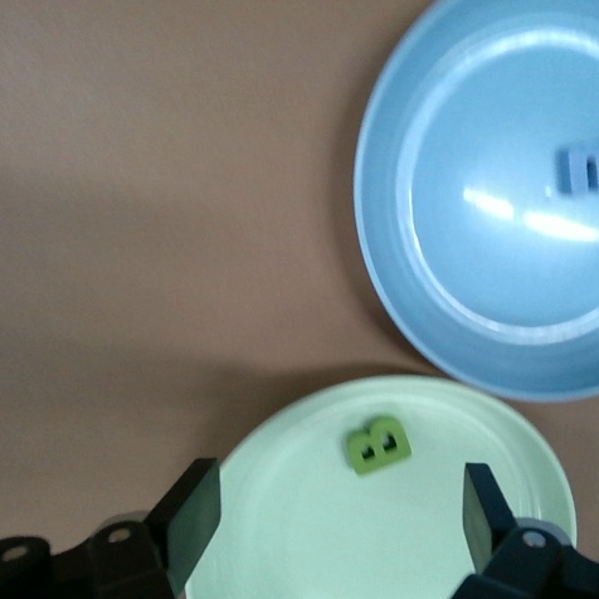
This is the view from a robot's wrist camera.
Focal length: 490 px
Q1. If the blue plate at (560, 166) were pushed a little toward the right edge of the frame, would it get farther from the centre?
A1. yes

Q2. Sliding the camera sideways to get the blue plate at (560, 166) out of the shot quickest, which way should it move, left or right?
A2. left

